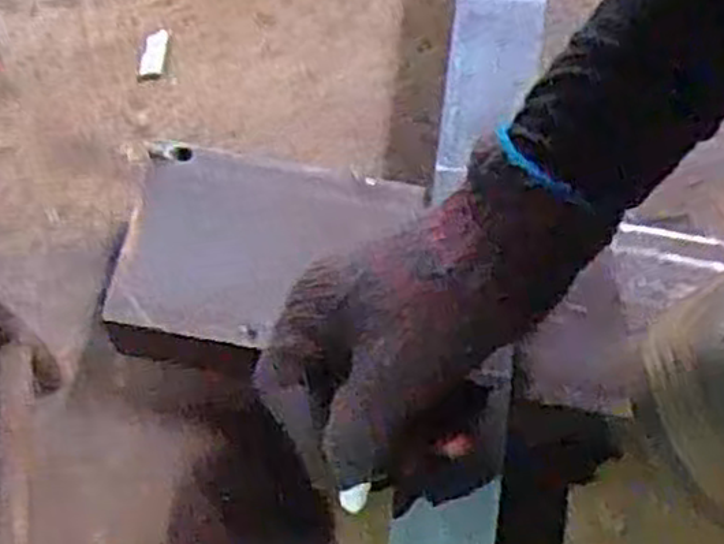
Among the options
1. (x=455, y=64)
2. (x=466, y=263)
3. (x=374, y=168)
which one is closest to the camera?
(x=466, y=263)

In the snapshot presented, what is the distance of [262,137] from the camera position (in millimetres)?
573

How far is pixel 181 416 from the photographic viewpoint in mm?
500

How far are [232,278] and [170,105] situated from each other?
155 mm

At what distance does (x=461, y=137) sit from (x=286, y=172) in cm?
8.9

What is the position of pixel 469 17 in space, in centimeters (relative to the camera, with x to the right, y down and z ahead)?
(5.6, -13.2, 52.4)

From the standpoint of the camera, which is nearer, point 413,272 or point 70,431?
point 413,272

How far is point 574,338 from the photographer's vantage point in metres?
0.465

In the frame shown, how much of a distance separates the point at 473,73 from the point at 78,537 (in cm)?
30.4

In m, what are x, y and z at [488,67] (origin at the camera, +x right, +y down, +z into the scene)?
(0.064, -0.103, 0.507)

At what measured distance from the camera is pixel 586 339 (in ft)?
1.524

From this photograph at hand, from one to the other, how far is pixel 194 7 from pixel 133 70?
5.5cm

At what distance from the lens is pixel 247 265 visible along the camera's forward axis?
0.477 metres

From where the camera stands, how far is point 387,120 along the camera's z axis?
578mm

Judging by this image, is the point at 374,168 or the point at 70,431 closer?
the point at 70,431

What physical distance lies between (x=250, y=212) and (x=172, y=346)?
78 mm

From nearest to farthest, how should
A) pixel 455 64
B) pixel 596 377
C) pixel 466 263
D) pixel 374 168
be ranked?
pixel 466 263 → pixel 596 377 → pixel 455 64 → pixel 374 168

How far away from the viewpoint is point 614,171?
0.352m

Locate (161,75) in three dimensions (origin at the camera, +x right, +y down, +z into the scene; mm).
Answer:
(-118, -115, 590)

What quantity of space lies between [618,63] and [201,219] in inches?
9.02

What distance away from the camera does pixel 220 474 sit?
48.0 centimetres

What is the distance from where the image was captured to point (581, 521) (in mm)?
472
